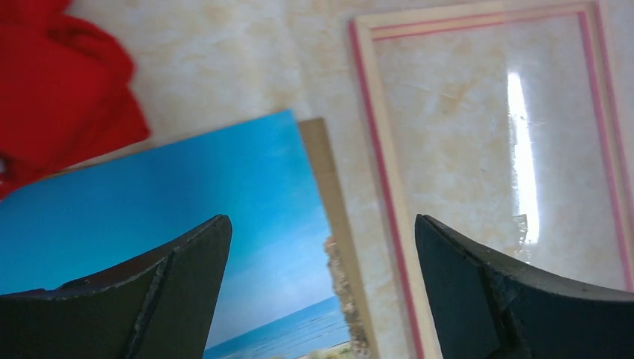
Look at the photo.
- side shift to align with the red cloth seen at column 60, row 82: 7.1 inches to the left
- forward reach from fingertips to the red cloth seen at column 60, row 82: 4.3 inches
